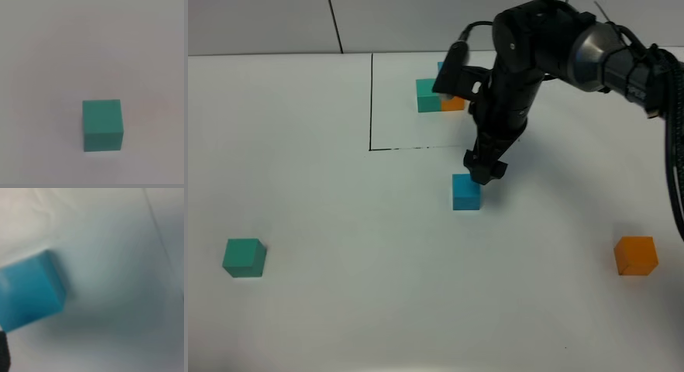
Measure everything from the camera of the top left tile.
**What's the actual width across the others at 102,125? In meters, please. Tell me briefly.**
The true width of the others at 102,125 is 0.036 meters.

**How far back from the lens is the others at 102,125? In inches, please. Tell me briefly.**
The others at 102,125 lies at roughly 13.0 inches from the camera.

